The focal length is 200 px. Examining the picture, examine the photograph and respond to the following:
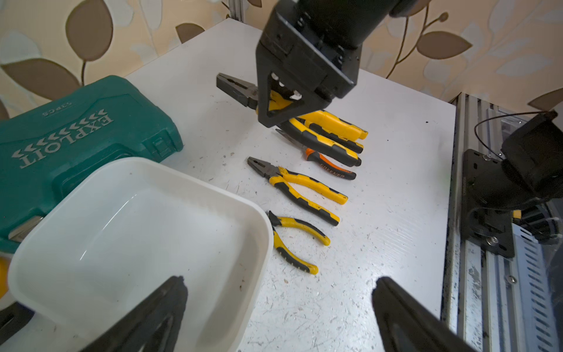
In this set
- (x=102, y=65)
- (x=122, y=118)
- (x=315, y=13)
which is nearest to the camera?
(x=315, y=13)

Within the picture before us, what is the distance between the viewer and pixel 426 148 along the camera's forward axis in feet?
1.33

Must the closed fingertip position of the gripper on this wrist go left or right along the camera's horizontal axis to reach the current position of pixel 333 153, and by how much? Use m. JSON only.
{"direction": "right", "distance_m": 0.054}

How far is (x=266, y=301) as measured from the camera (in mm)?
246

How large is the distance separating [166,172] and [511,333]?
0.48 metres

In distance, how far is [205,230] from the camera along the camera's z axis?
0.928 ft

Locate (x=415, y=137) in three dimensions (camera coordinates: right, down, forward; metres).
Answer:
(0.288, -0.073, 0.419)

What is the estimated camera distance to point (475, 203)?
328 mm

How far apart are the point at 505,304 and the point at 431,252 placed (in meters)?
0.10

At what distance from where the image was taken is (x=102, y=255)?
25.5cm

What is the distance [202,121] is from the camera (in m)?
0.39

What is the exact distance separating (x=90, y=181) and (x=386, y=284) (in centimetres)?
32.2

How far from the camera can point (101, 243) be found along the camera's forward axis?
26.2 cm

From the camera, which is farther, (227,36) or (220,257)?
(227,36)

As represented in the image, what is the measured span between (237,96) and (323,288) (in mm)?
246

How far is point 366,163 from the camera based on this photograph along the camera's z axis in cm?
37.1

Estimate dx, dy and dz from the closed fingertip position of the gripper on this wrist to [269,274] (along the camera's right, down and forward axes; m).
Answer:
(-0.015, 0.074, 0.167)

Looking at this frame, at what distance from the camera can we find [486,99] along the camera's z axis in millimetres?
508

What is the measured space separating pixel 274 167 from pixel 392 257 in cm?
21.9

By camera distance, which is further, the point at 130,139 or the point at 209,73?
the point at 209,73

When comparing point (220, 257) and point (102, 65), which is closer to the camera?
point (220, 257)

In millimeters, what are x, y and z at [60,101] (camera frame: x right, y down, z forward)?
(-357, -110, 316)

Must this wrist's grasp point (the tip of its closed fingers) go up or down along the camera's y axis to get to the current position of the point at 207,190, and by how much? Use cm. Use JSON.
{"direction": "up", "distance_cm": 3.1}

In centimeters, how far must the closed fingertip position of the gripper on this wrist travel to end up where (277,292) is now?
18.2

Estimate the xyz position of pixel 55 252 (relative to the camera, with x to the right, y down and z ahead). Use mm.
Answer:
(-271, 88, 235)

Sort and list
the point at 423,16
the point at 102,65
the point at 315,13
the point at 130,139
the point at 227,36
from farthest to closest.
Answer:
the point at 227,36, the point at 423,16, the point at 102,65, the point at 130,139, the point at 315,13

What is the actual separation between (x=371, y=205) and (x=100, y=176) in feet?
1.28
